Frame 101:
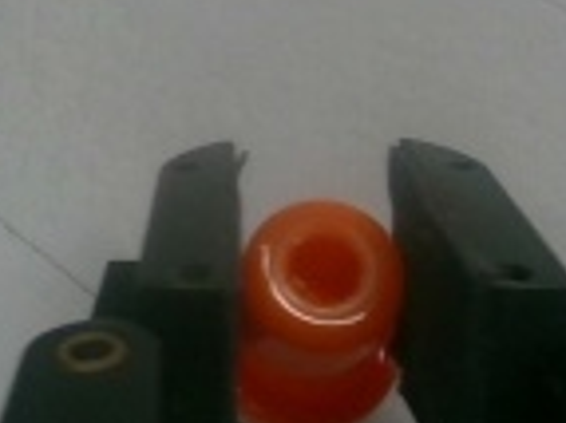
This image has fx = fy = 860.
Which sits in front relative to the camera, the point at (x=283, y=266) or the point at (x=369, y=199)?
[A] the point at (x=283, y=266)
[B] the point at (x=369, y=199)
[A] the point at (x=283, y=266)
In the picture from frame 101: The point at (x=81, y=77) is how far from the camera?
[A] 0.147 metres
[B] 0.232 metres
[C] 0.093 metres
[A] 0.147 metres
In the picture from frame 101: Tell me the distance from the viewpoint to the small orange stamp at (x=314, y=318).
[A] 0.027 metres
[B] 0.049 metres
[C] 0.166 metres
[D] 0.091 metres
[D] 0.091 metres
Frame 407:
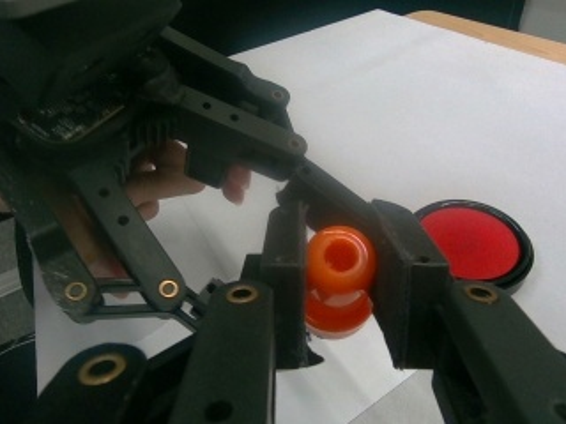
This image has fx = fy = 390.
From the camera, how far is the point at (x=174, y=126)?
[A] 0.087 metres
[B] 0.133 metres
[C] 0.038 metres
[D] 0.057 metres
[B] 0.133 metres
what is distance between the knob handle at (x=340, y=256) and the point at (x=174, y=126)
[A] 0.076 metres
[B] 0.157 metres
[A] 0.076 metres
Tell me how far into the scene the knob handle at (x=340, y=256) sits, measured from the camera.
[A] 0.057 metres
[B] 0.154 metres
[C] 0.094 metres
[C] 0.094 metres
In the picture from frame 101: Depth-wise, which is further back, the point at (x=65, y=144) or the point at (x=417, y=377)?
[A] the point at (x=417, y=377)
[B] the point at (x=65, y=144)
[B] the point at (x=65, y=144)
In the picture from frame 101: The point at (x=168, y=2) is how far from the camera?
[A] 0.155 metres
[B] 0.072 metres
[A] 0.155 metres
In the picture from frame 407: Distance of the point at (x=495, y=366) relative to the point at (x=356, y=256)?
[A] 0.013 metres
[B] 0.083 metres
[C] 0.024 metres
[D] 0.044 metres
[D] 0.044 metres
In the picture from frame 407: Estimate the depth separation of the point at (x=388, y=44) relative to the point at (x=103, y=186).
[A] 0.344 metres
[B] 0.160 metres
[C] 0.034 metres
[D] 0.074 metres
[A] 0.344 metres
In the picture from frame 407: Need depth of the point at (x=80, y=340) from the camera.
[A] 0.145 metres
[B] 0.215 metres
[B] 0.215 metres
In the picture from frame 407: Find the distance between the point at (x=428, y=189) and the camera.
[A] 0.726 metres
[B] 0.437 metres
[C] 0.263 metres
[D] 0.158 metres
[C] 0.263 metres
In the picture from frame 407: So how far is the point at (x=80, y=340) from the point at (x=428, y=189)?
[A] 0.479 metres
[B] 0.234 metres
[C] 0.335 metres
[B] 0.234 metres
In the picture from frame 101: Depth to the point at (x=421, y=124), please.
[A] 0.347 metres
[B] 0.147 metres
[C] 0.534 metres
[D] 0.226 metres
[B] 0.147 metres
